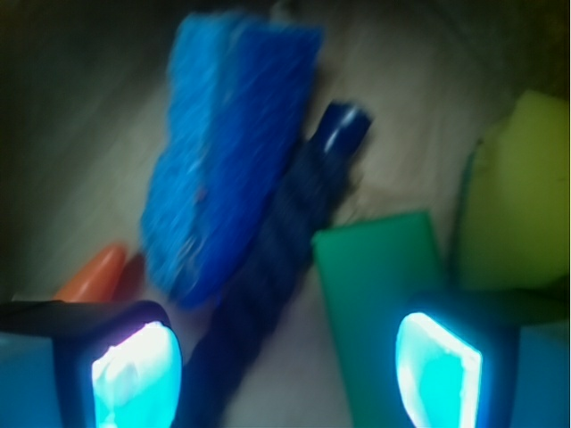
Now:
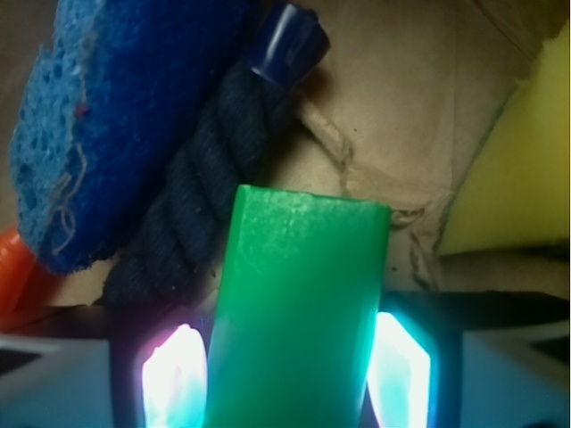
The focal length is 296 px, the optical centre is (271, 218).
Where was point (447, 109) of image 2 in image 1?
[434, 134]
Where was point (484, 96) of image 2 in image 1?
[463, 122]
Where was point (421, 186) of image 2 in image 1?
[414, 196]
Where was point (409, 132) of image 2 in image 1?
[405, 155]
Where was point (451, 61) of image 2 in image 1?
[438, 94]
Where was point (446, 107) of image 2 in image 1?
[433, 133]
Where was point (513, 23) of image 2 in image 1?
[492, 54]
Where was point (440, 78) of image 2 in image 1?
[429, 109]
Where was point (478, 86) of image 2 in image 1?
[459, 114]
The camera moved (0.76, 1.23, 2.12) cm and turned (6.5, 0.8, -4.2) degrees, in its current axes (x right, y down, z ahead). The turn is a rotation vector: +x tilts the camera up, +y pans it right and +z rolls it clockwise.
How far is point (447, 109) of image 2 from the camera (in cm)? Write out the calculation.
Match in image 1: (434, 134)
Lens distortion: too large to triangulate
Depth by eye ~ 5.9 cm
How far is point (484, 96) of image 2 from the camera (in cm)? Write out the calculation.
Match in image 1: (463, 122)
Lens distortion: too large to triangulate
Depth by eye ~ 5.8 cm
